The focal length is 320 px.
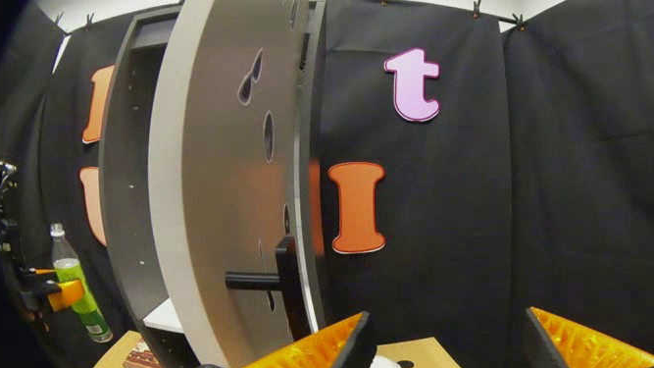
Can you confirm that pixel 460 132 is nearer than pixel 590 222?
No

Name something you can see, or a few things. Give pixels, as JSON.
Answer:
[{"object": "open door", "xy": [226, 136]}]

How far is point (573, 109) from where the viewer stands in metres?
0.304

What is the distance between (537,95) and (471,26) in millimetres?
177

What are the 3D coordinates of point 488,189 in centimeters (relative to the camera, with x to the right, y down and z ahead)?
(24.5, 1.2, 43.0)

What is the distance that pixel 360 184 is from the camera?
1.345 feet

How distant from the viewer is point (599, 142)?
26.7 centimetres

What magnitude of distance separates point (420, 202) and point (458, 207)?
0.203 feet

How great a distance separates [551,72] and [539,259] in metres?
0.326

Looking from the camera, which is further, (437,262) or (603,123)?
(437,262)

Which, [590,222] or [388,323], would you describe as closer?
[590,222]

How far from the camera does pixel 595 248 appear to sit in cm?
27.5

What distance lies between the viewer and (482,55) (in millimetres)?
417

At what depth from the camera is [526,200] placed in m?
0.403

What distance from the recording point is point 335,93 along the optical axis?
16.04 inches

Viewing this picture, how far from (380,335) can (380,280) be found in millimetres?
106

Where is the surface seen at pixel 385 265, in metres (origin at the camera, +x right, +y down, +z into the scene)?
(0.077, 0.130, 0.422)

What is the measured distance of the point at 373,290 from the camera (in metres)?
0.421
